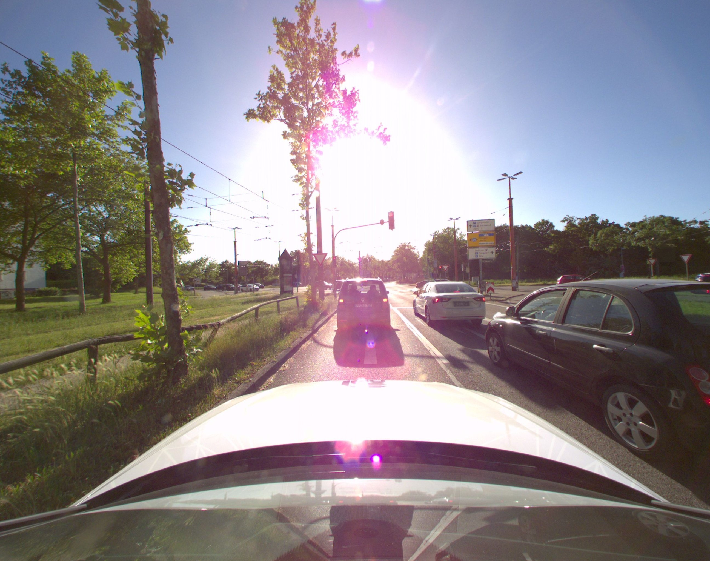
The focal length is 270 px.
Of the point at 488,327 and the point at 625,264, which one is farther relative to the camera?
the point at 625,264

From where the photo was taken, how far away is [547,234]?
63042 mm

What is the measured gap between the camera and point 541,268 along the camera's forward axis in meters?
62.7

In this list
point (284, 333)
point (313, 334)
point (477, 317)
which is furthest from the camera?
point (477, 317)

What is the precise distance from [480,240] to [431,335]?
17675mm

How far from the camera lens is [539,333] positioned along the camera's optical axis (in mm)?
3561

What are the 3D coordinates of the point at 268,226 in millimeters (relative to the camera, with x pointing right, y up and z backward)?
(-7653, 4351, -22127)

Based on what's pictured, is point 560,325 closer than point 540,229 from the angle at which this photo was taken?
Yes

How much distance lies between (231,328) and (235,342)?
623 millimetres

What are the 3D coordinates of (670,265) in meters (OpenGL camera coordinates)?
(61.69, 2.57, -52.74)

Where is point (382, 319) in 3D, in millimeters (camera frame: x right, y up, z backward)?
(691, -1207, -8077)

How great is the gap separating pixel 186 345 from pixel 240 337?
5.41ft

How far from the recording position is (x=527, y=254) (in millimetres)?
60768

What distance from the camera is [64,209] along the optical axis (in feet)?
69.4

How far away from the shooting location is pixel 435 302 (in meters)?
8.51

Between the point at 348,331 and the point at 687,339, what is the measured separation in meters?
6.75

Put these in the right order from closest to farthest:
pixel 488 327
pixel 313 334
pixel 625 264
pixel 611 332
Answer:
pixel 611 332 < pixel 488 327 < pixel 313 334 < pixel 625 264

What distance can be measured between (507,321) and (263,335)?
518cm

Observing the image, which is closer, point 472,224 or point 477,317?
point 477,317

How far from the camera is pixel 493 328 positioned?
4.93 meters

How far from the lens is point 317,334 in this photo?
7.67 metres

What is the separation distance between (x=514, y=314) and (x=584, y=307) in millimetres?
1090

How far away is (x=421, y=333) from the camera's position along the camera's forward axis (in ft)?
24.7
